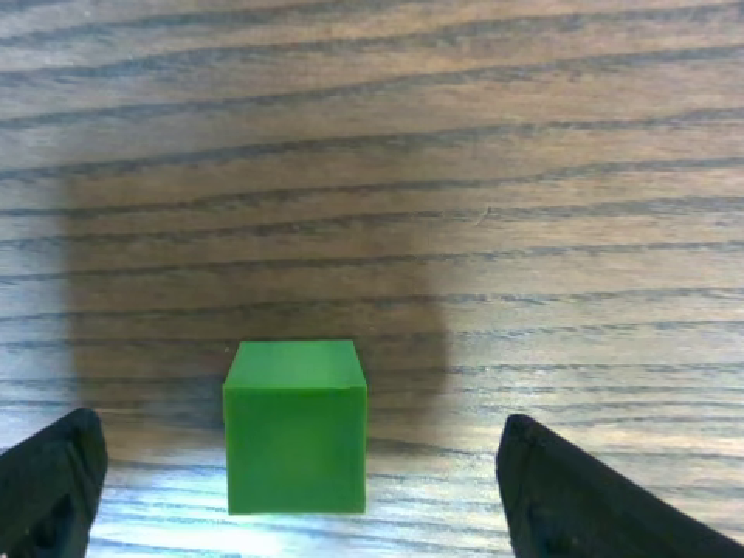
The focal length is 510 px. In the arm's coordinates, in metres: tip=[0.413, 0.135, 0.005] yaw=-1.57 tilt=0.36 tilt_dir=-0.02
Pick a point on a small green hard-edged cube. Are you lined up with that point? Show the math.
Small green hard-edged cube: at (295, 385)
Where the gripper would land: (299, 440)
Error right in the image ≈ -0.001 m
Error up in the image ≈ 0.012 m
Image right, in the arm's axes = (cos(yaw), sin(yaw)) = (cos(-1.57), sin(-1.57)) = (0.001, -1.000)
Image up, in the arm's axes = (-sin(yaw), cos(yaw)) = (1.000, 0.001)
Move = error right * image right + error up * image up = -0.001 * (0.001, -1.000) + 0.012 * (1.000, 0.001) = (0.012, 0.001) m
Target = tip + move = (0.413, 0.135) + (0.012, 0.001) = (0.425, 0.136) m
Length of the move = sqrt(0.012^2 + 0.001^2) = 0.012 m
Lined up (within 0.02 m)? 0.012 < 0.02, so yes
